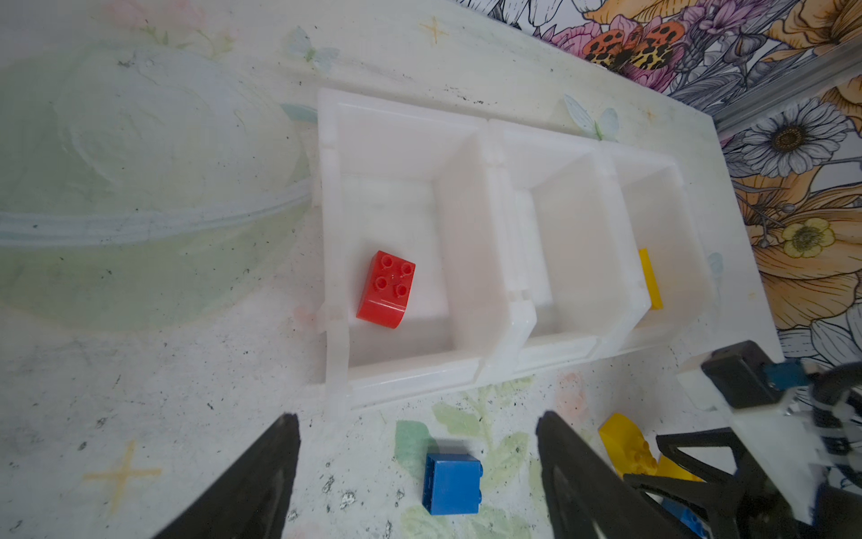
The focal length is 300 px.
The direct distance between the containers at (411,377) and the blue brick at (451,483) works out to 8.5 cm.
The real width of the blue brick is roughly 4.0 cm.
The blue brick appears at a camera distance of 21.1 cm.
